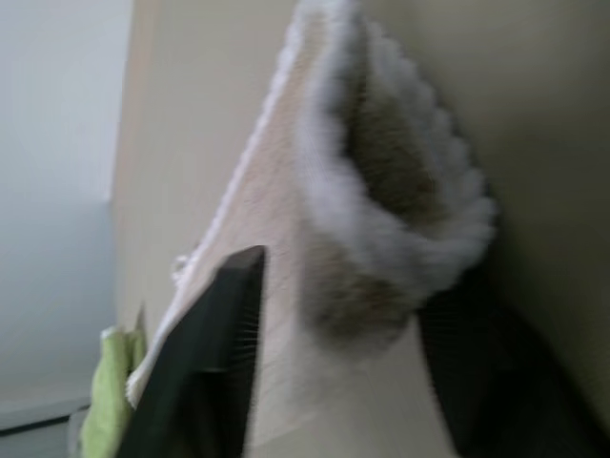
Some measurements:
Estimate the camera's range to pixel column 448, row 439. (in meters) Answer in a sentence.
The depth of pixel column 448, row 439 is 0.071 meters.
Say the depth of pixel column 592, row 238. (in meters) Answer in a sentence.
Pixel column 592, row 238 appears at a camera distance of 0.064 meters.
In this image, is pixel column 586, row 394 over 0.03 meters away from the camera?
Yes.
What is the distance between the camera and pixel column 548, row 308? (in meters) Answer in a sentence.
The distance between the camera and pixel column 548, row 308 comes out to 0.069 meters.
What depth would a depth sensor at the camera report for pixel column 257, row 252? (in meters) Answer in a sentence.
The camera is separated from pixel column 257, row 252 by 0.078 meters.
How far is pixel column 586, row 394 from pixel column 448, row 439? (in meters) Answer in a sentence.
Measured in 3D, the distance from pixel column 586, row 394 to pixel column 448, row 439 is 0.025 meters.
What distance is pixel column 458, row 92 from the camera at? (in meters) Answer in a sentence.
From the lens, pixel column 458, row 92 is about 0.078 meters away.
